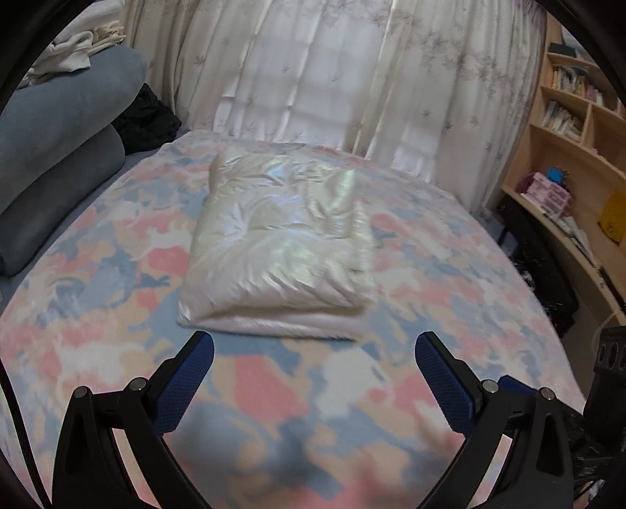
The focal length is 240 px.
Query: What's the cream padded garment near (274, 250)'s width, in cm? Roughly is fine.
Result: 28
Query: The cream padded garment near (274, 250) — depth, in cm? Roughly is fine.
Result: 29
